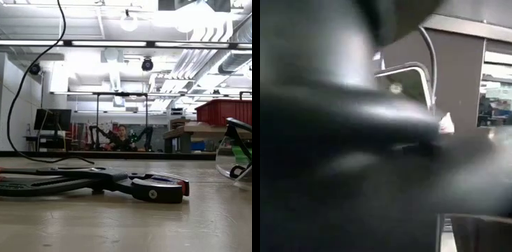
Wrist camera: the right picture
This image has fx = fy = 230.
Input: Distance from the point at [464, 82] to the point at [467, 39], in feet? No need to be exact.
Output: around 2 feet
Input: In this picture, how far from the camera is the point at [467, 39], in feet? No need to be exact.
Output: around 10 feet
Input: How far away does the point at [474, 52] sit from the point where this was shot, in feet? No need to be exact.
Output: around 10 feet
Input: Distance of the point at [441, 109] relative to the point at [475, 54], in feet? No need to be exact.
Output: around 3 feet
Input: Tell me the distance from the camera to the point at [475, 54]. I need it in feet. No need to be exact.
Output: around 10 feet
